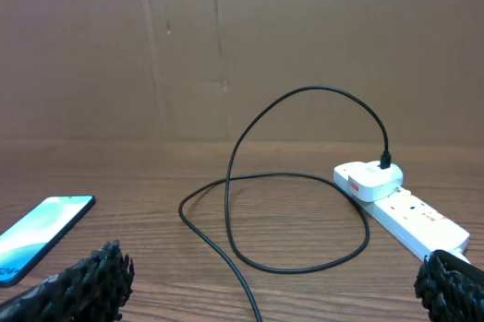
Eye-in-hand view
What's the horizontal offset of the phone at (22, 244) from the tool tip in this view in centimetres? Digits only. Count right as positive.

-31.4

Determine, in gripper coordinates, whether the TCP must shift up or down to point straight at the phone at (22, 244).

down

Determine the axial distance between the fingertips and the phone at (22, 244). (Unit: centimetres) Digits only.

20.6

